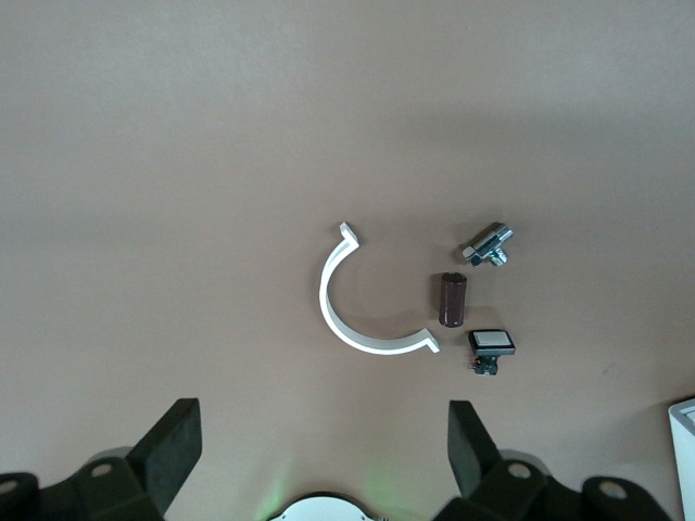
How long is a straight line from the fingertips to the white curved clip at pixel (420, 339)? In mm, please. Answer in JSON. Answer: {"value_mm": 380}
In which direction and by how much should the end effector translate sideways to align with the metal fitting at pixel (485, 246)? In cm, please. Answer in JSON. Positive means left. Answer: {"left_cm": -16.2}
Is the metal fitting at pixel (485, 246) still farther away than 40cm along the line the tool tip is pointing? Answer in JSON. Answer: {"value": false}
